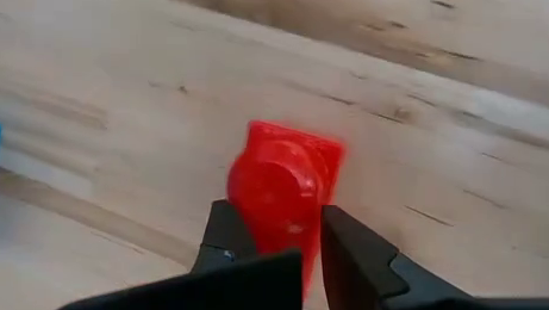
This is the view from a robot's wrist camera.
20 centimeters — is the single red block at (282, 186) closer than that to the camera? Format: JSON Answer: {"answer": true}
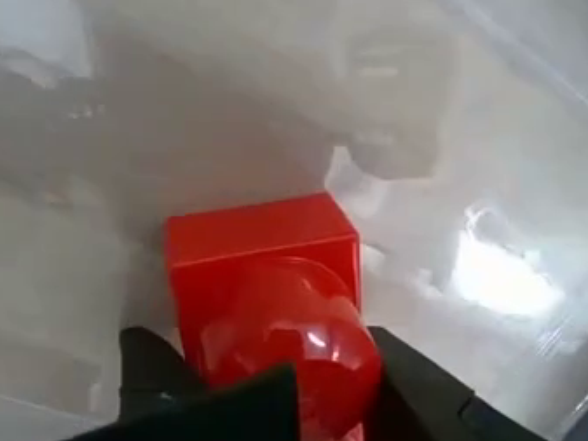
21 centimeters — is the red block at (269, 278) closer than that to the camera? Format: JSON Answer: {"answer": true}
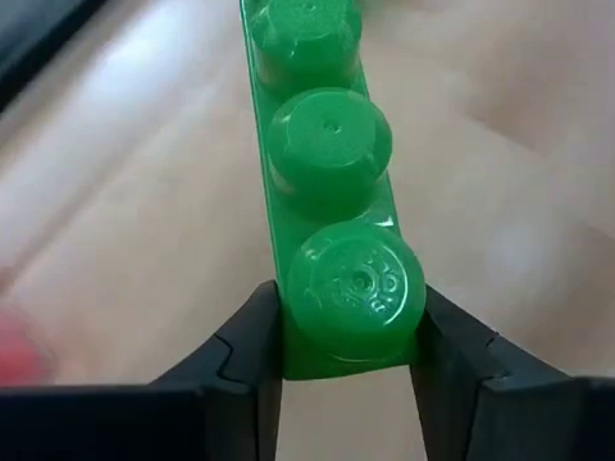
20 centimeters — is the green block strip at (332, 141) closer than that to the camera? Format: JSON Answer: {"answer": true}
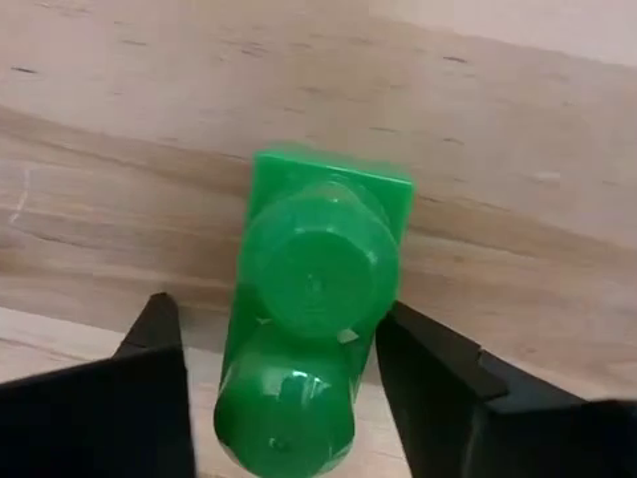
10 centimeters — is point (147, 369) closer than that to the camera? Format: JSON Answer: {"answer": true}
